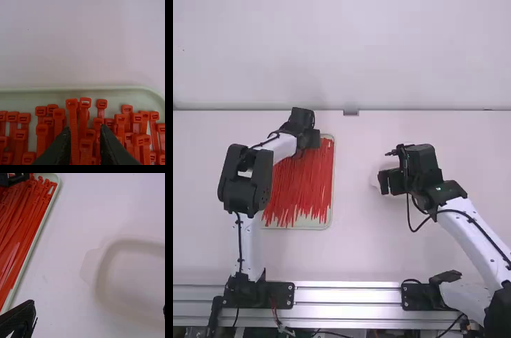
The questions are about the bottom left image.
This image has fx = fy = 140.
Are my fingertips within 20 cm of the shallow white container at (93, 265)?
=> Yes
